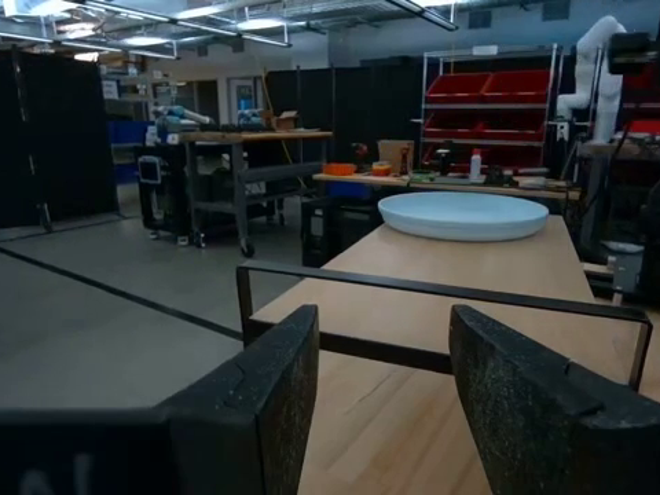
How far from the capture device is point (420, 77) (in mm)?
3952

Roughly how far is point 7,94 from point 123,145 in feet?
4.24

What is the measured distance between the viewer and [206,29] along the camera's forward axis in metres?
5.66

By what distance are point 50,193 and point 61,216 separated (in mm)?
277

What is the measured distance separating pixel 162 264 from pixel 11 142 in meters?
2.31

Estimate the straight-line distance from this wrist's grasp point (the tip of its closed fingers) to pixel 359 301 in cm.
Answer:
16.7

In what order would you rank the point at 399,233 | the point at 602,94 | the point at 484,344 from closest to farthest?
the point at 484,344
the point at 399,233
the point at 602,94

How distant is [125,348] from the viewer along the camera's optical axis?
2.40m

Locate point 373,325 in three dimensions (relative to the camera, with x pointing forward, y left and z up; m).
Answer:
(0.248, -0.025, -0.044)

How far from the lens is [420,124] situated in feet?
12.86

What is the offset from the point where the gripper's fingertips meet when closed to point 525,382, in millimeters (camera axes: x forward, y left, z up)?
(-41, -16, -1)

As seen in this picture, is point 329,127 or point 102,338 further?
point 329,127

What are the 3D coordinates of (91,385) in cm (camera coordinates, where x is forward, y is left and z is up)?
(206.6, 108.8, -63.2)

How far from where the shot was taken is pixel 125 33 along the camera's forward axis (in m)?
5.77

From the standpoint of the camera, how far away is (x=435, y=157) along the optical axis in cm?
352.8

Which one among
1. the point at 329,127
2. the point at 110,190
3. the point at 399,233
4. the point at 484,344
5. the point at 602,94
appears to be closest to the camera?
the point at 484,344

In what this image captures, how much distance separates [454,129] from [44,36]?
198.88 inches

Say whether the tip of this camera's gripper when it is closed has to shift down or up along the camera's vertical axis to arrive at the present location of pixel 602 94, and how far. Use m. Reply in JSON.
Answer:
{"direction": "up", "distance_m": 0.804}

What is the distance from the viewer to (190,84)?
580.1 centimetres

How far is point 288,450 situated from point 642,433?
5.2 centimetres

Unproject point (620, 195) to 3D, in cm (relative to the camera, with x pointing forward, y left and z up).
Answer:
(257.4, -174.6, 31.0)

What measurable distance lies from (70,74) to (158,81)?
1.06 metres

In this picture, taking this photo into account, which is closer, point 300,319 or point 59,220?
point 300,319

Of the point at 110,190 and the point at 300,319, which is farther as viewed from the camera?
the point at 110,190

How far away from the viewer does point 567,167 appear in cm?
290.6

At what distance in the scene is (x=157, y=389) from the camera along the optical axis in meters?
2.03

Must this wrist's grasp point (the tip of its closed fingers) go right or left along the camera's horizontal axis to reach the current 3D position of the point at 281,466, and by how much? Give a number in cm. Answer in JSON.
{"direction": "left", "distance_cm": 2.3}
